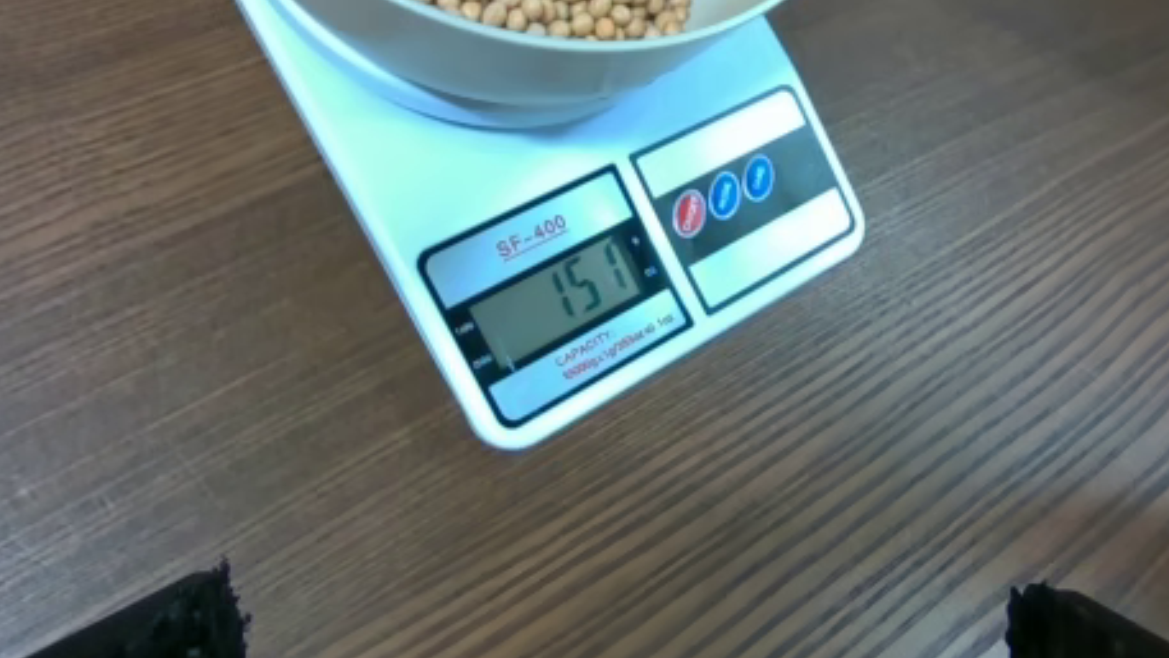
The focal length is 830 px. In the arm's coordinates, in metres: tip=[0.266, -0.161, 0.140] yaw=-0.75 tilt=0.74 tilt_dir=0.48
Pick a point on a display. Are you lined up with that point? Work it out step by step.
Display: at (584, 285)
Where the gripper would land, going straight down: (482, 565)
Offset right in the picture ~ 0.023 m
Offset up in the picture ~ 0.081 m
Picture right, in the arm's axes = (cos(yaw), sin(yaw)) = (cos(-0.75), sin(-0.75)) = (0.732, -0.682)
Picture up, in the arm's axes = (-sin(yaw), cos(yaw)) = (0.682, 0.732)
Move = offset right * picture right + offset up * picture up = 0.023 * (0.732, -0.682) + 0.081 * (0.682, 0.732) = (0.072, 0.044) m
New position = tip + move = (0.266, -0.161) + (0.072, 0.044) = (0.338, -0.117) m
Distance to move = sqrt(0.072**2 + 0.044**2) = 0.084 m
Lined up (within 0.02 m)? 0.084 >= 0.02, so no
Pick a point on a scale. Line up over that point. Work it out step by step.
Scale: at (597, 236)
Where the gripper would land, going straight down: (482, 565)
Offset right in the picture ~ 0.026 m
Offset up in the picture ~ 0.095 m
Picture right, in the arm's axes = (cos(yaw), sin(yaw)) = (cos(-0.75), sin(-0.75)) = (0.732, -0.682)
Picture up, in the arm's axes = (-sin(yaw), cos(yaw)) = (0.682, 0.732)
Move = offset right * picture right + offset up * picture up = 0.026 * (0.732, -0.682) + 0.095 * (0.682, 0.732) = (0.084, 0.052) m
New position = tip + move = (0.266, -0.161) + (0.084, 0.052) = (0.350, -0.109) m
Distance to move = sqrt(0.084**2 + 0.052**2) = 0.099 m
Lined up before the move (within 0.02 m)? 0.099 >= 0.02, so no
